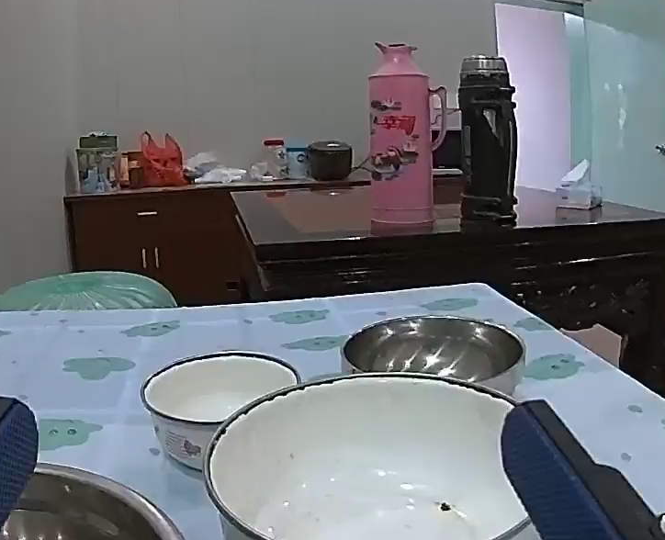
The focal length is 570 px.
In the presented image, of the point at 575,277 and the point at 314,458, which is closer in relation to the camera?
the point at 314,458

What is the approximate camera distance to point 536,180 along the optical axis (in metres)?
3.647

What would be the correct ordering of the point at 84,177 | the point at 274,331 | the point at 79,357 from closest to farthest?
the point at 79,357 → the point at 274,331 → the point at 84,177

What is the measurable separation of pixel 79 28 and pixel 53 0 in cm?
47.1

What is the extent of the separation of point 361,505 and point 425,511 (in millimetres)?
36

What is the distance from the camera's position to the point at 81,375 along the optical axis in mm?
474

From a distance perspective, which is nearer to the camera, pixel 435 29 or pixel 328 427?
pixel 328 427

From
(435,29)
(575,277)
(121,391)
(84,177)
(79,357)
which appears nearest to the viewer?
(121,391)

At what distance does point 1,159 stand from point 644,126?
3.466 metres

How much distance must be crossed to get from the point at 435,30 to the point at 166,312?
3050 millimetres

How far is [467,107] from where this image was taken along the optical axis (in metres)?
1.088

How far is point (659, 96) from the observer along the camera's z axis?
2924 millimetres

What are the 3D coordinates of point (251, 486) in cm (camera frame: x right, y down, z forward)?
(-4.0, 11.2, 27.4)

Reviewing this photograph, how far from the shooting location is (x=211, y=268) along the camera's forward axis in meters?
2.796

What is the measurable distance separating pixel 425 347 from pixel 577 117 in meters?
3.784

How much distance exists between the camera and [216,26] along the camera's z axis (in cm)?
289.6

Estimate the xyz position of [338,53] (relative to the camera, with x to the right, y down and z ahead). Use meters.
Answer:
(0.053, -1.235, 3.081)

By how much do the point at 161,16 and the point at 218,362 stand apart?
9.669 ft

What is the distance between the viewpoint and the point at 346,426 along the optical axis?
1.024 ft

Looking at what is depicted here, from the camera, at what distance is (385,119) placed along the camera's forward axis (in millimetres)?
1073

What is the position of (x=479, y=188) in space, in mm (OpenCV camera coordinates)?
(301, -161, 1112)

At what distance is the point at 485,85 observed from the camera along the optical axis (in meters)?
1.057

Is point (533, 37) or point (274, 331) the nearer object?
point (274, 331)
